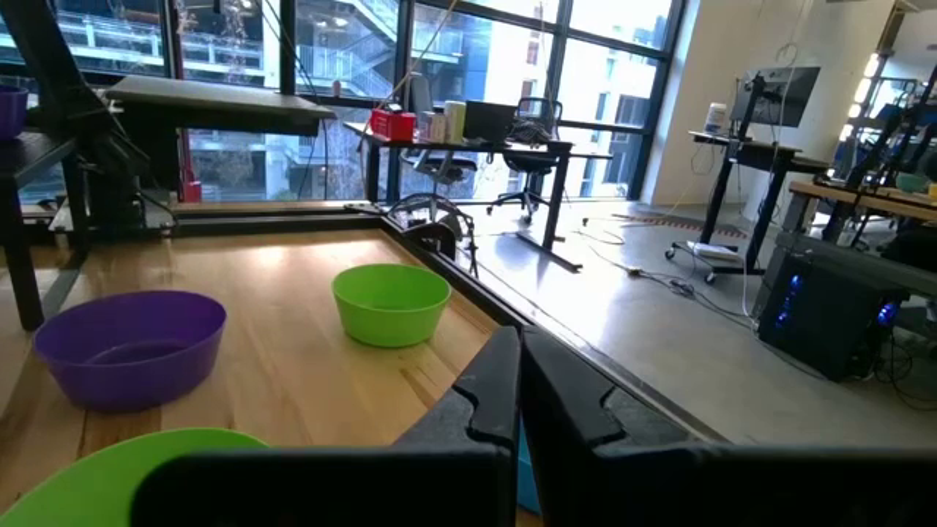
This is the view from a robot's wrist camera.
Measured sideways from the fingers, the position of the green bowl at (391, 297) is 0.105 meters left.
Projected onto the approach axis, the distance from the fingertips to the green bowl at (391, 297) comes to 0.383 meters.
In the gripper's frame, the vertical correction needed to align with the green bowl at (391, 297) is 0.163 meters down.
